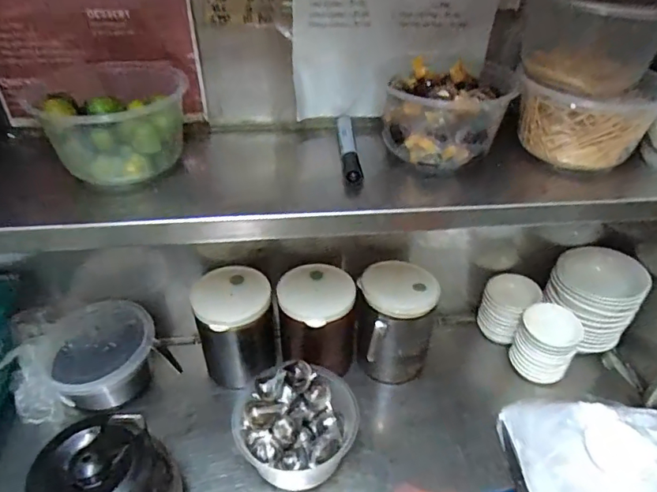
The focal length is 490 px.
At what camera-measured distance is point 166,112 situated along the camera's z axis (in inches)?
17.85

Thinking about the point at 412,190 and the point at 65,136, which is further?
the point at 412,190

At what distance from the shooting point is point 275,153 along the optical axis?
1.828 feet

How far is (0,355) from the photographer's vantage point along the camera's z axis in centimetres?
60.8

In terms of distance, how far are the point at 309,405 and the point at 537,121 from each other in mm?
402

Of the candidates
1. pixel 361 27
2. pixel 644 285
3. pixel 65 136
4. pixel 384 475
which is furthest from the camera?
pixel 644 285

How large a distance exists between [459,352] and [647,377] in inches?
10.15

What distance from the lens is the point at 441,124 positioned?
43.7 centimetres

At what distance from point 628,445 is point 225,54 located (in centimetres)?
64.3

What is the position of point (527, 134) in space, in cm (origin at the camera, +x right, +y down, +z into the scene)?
(20.0, -11.3, 49.2)

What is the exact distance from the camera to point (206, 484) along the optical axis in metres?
0.571

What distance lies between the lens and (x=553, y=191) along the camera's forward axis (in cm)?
56.2

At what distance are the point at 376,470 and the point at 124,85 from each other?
0.523 m

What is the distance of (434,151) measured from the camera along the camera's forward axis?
456mm

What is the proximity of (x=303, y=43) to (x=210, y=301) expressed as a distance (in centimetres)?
32.3

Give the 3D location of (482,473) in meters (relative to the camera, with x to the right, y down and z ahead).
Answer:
(0.183, 0.270, 0.578)

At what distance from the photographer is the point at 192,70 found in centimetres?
50.9

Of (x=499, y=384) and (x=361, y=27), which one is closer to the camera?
(x=361, y=27)

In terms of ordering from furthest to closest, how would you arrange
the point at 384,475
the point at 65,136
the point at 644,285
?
the point at 644,285 → the point at 384,475 → the point at 65,136

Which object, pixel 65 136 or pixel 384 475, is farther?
pixel 384 475

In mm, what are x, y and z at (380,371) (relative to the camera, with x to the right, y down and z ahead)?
(71, 174, 673)

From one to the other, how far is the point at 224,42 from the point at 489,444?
0.560 metres

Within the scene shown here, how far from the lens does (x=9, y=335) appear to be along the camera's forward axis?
24.96 inches
